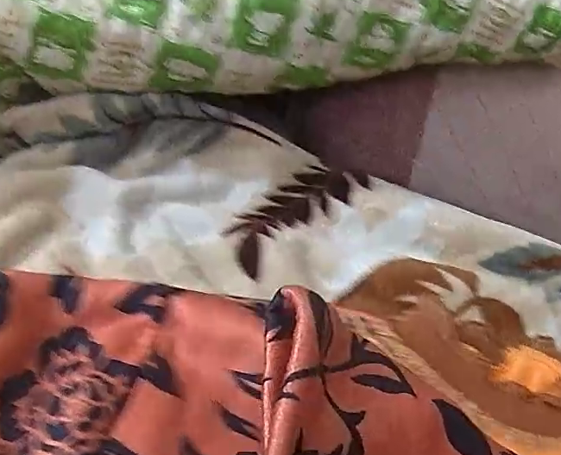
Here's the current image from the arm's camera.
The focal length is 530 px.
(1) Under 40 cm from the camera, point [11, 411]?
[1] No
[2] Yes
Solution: [2]
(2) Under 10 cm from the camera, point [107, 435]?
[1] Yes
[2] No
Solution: [2]
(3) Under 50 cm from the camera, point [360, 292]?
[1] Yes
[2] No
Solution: [1]
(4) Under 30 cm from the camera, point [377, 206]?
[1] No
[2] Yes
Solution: [1]
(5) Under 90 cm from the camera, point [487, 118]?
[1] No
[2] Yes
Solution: [2]
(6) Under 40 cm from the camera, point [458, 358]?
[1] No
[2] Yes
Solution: [2]
